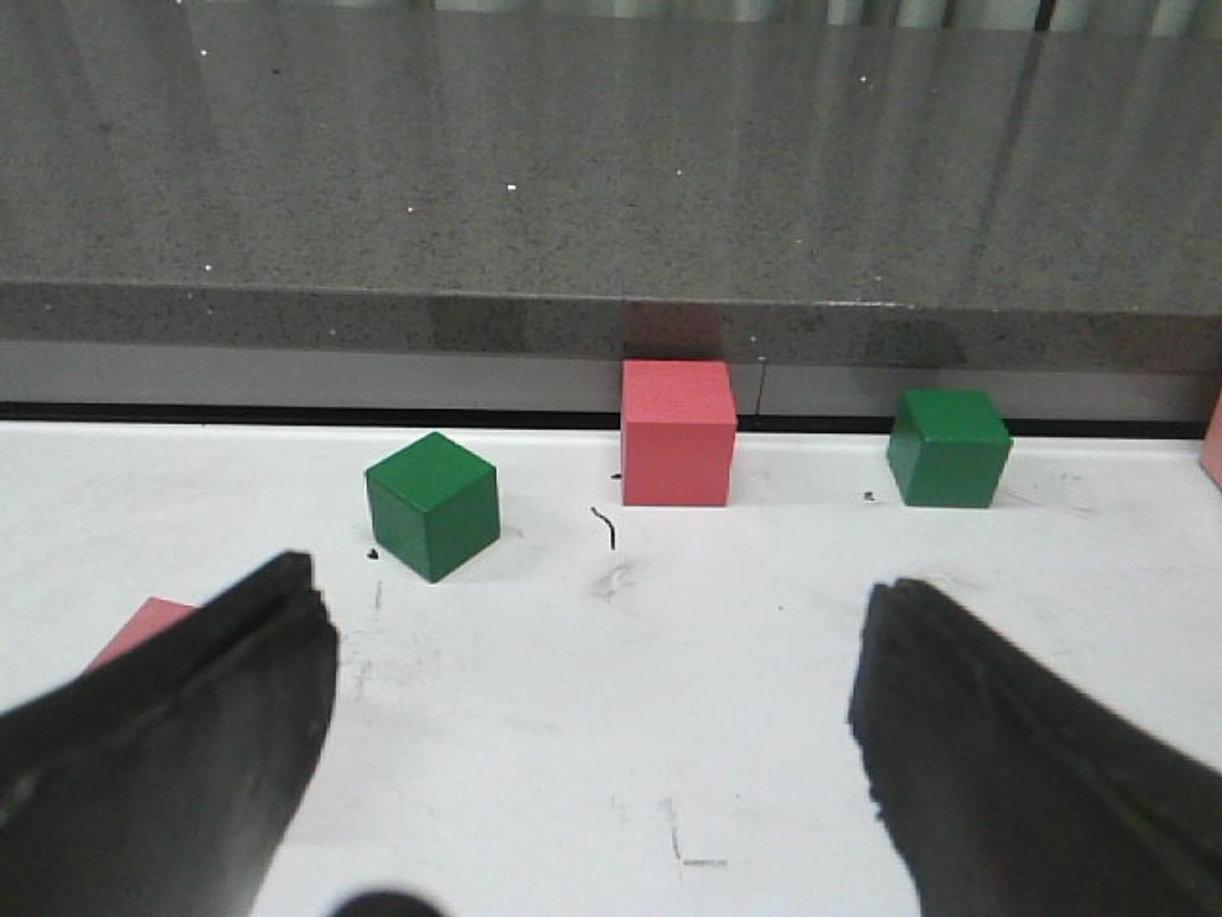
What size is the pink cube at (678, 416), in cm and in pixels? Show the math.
Actual size ≈ 8.1 cm
Edges: (678, 362), (678, 505)
Apparent size = 505 − 362 = 143 px
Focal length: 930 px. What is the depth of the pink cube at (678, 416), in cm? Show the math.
Depth = focal length × actual size / apparent size = 930 × 8.1 / 143 = 52.7 cm
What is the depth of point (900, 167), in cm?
70.2
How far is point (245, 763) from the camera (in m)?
0.090
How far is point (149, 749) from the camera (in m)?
0.075
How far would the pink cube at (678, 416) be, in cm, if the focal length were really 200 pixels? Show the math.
Depth = focal length × actual size / apparent size = 200 × 8.1 / 143 = 11.3 cm
